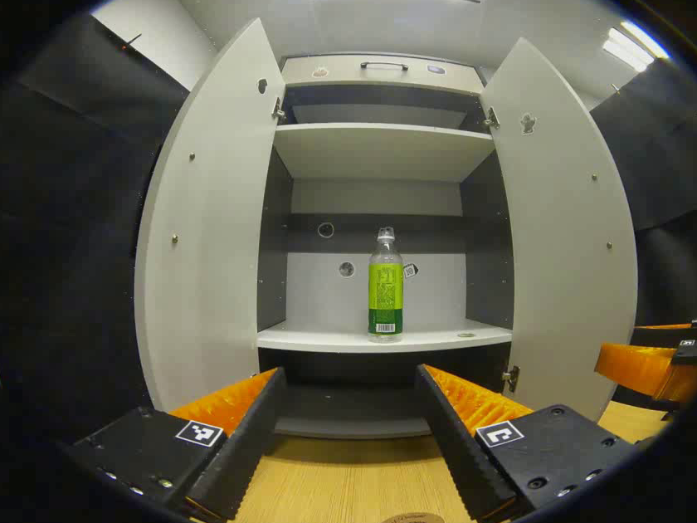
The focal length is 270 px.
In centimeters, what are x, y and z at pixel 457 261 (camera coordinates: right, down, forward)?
(28.3, 0.3, 64.6)

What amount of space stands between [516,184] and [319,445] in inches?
28.58

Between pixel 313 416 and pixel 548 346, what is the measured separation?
0.43 m

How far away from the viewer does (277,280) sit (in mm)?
567

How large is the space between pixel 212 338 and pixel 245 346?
94 mm

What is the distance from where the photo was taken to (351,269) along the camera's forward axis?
2.130 ft

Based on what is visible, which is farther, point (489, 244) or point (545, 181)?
point (489, 244)

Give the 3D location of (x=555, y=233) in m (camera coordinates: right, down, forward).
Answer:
(0.296, -0.042, 0.293)

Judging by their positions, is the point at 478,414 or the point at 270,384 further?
the point at 270,384

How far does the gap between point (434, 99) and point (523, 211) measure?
14.83 inches

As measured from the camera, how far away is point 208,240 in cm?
25.9

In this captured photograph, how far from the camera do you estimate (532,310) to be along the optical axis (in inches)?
13.55

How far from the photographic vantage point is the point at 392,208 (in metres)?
0.66

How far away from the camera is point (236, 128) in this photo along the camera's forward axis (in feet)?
0.98

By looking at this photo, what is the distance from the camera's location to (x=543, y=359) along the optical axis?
292 mm

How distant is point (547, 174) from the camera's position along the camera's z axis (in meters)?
0.30
